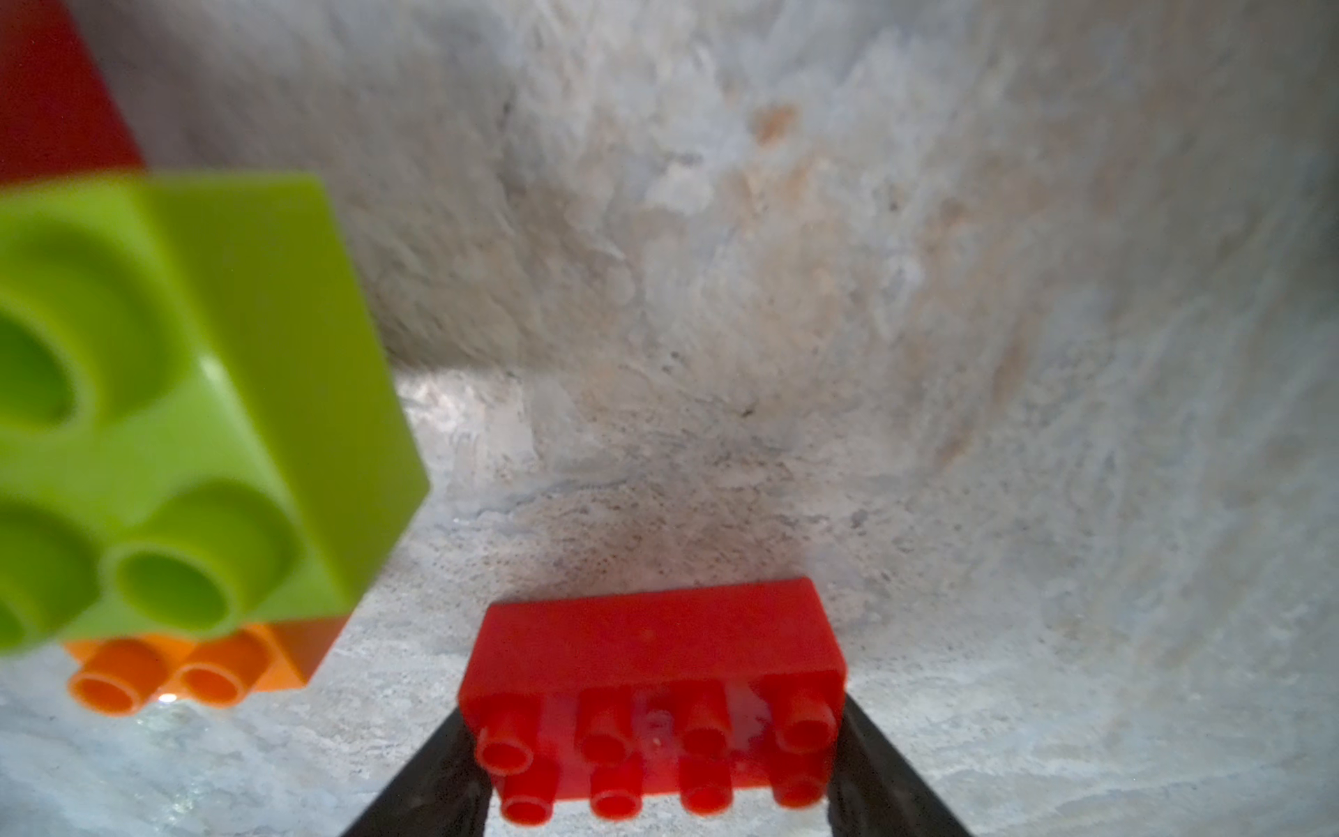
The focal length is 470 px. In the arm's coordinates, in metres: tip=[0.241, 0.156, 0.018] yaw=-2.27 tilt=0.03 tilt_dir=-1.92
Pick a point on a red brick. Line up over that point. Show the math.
Red brick: pixel (653, 637)
Going straight down, the gripper lands at: (652, 710)
Offset right in the image ≈ 0.000 m
Offset up in the image ≈ 0.023 m
Image right, in the arm's axes = (cos(yaw), sin(yaw)) = (cos(-2.27), sin(-2.27)) = (-0.644, -0.765)
Image up, in the arm's axes = (-sin(yaw), cos(yaw)) = (0.765, -0.644)
Move = offset right × image right + offset up × image up = 0.000 × (-0.644, -0.765) + 0.023 × (0.765, -0.644) = (0.018, -0.015) m
Target = tip + move = (0.241, 0.156) + (0.018, -0.015) = (0.259, 0.141) m
Distance to move = √(0.018² + (-0.015)²) = 0.023 m
Already lined up (within 0.02 m)? 0.023 ≥ 0.02, so no
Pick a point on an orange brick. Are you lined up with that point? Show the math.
Orange brick: pixel (189, 670)
Going straight down, the gripper lands at: (652, 710)
Offset right in the image ≈ -0.066 m
Offset up in the image ≈ 0.031 m
Image right, in the arm's axes = (cos(yaw), sin(yaw)) = (cos(-2.27), sin(-2.27)) = (-0.644, -0.765)
Image up, in the arm's axes = (-sin(yaw), cos(yaw)) = (0.765, -0.644)
Move = offset right × image right + offset up × image up = -0.066 × (-0.644, -0.765) + 0.031 × (0.765, -0.644) = (0.066, 0.031) m
Target = tip + move = (0.241, 0.156) + (0.066, 0.031) = (0.307, 0.187) m
Distance to move = √(0.066² + 0.031²) = 0.073 m
Lined up (within 0.02 m)? 0.073 ≥ 0.02, so no
